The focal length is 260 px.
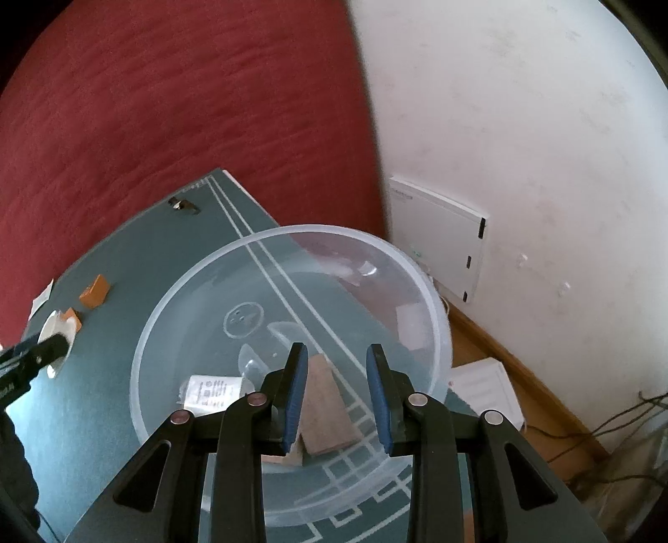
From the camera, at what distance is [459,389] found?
0.70m

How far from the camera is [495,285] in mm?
665

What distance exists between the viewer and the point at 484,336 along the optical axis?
78.3cm

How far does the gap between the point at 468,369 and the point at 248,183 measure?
89.7 centimetres

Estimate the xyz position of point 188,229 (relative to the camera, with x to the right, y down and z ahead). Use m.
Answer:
(-0.239, -0.088, 0.362)

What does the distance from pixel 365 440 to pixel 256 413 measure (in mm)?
87

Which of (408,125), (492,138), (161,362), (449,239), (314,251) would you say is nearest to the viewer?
(161,362)

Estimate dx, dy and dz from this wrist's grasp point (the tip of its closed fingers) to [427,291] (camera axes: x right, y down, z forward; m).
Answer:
(0.057, -0.032, 0.027)

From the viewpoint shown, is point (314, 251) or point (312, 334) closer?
point (312, 334)

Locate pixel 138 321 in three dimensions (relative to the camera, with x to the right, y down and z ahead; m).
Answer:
(-0.223, 0.043, 0.228)

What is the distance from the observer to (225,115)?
525 millimetres

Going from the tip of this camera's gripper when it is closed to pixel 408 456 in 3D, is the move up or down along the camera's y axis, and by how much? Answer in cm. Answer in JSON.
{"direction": "down", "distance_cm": 4.0}

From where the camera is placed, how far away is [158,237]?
0.37m

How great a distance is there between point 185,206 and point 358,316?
433mm

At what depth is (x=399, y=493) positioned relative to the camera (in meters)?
0.10

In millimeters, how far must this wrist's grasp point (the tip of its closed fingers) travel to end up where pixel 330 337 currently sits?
54

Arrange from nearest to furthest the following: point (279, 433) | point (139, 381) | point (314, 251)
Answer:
point (279, 433) → point (139, 381) → point (314, 251)

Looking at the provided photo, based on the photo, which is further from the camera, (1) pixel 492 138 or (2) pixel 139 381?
(1) pixel 492 138

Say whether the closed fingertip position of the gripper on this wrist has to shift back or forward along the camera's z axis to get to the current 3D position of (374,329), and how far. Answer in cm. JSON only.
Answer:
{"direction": "forward", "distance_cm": 5.2}

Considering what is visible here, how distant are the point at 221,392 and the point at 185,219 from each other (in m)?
0.37

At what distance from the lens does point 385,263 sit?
0.19 m

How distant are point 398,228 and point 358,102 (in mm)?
508

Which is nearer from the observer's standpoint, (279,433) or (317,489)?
(279,433)

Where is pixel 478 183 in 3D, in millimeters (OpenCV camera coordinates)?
(367, -257, 555)

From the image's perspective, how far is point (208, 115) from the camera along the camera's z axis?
1.643ft

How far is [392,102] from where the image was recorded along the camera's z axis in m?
0.64
